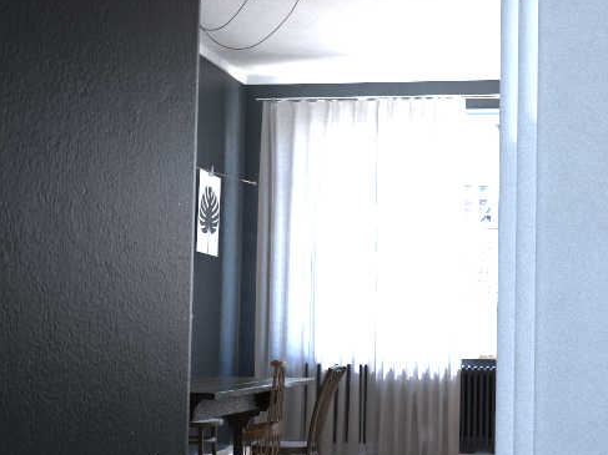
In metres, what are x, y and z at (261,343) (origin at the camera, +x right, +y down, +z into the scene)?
(-0.32, 0.89, 8.58)

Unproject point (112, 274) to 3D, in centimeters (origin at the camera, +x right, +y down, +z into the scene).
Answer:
(-43, 11, 256)

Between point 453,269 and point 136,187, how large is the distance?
5.72 m

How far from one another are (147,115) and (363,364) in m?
5.84

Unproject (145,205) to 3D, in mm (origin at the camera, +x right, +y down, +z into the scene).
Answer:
(-376, -53, 2730)

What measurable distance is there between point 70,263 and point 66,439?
1.19 feet

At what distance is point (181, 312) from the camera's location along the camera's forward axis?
2942 mm

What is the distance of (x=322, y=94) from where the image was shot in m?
8.82

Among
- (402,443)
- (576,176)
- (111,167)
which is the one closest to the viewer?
(576,176)

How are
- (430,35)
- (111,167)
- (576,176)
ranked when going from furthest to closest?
(430,35) > (111,167) > (576,176)

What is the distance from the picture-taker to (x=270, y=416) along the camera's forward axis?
535cm

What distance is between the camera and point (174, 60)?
114 inches

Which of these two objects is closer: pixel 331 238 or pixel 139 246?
pixel 139 246

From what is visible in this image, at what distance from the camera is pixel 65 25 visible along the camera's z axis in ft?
7.74

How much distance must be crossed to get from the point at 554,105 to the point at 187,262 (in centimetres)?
235

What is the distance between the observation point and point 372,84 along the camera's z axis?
8716 millimetres

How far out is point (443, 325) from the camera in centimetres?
817

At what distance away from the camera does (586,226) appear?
2.20 feet

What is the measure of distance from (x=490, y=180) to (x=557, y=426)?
8.05 meters

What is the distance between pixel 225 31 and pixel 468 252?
254cm

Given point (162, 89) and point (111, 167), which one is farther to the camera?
point (162, 89)

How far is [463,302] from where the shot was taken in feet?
28.1
